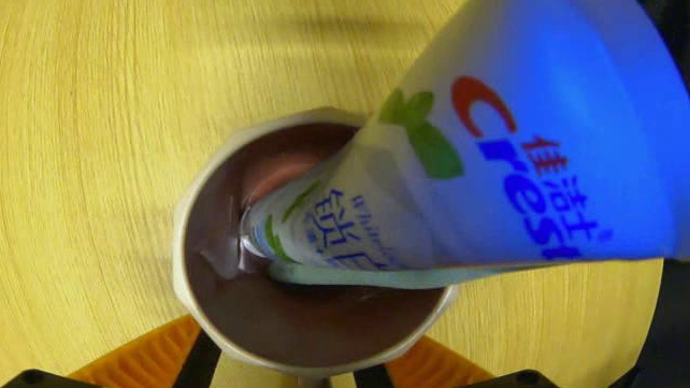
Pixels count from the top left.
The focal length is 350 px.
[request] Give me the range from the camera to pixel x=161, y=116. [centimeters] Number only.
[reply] 17.3
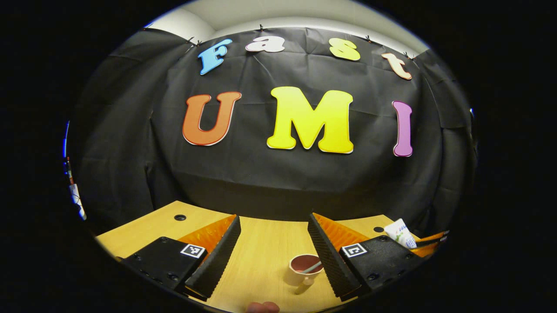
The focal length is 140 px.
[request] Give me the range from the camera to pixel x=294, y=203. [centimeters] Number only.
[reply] 51.4
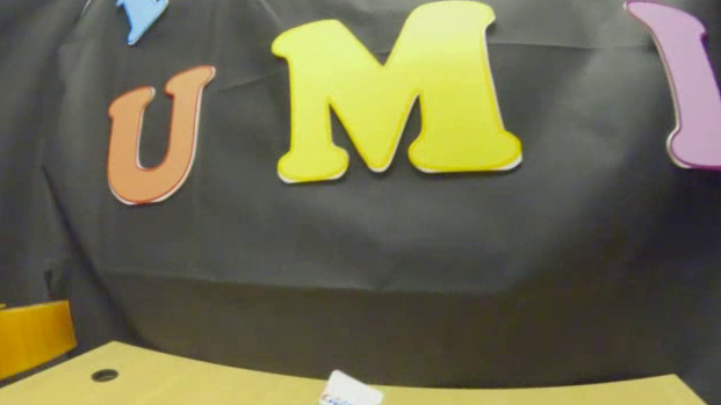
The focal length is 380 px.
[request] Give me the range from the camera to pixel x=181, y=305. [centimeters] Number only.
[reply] 56.3
